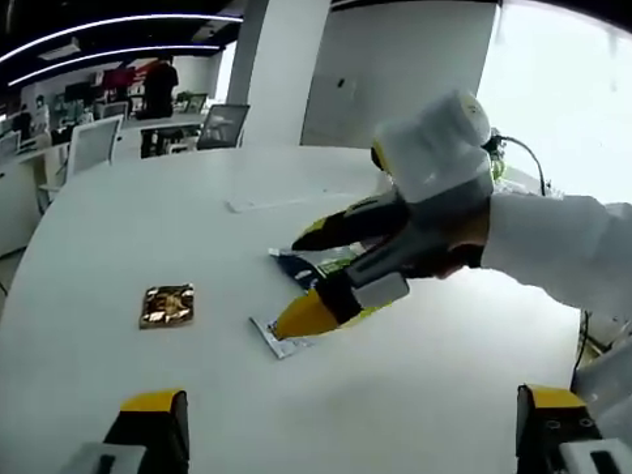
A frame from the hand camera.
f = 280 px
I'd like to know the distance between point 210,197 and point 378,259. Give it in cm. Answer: Close to 47.3cm.
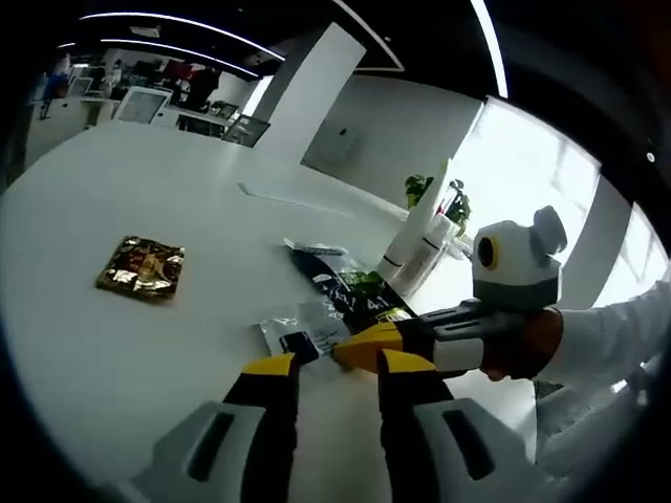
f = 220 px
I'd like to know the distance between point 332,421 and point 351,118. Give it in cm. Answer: Close to 374.8cm.
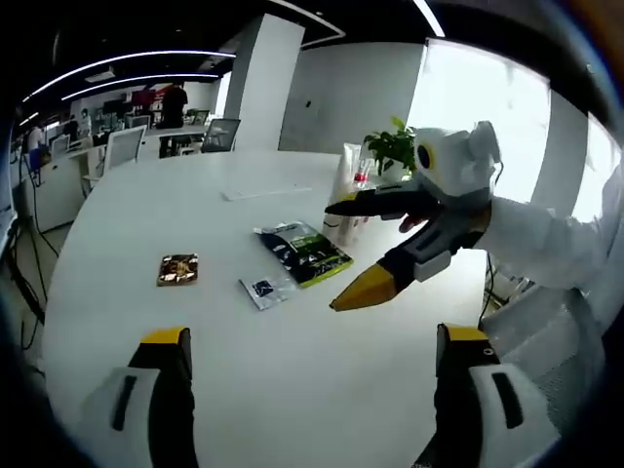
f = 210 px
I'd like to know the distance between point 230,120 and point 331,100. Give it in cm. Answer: Close to 174.2cm.
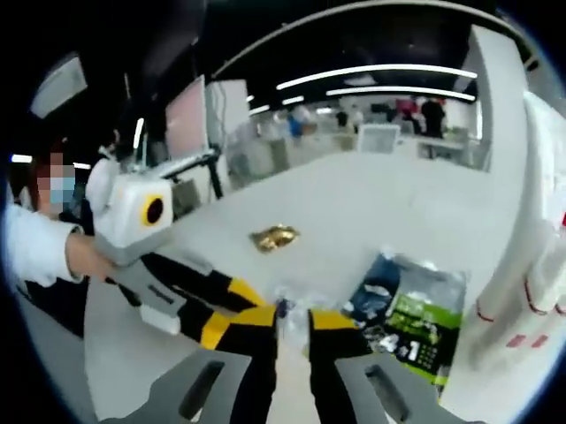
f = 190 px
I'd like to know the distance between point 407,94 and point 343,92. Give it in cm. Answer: Close to 178.8cm.
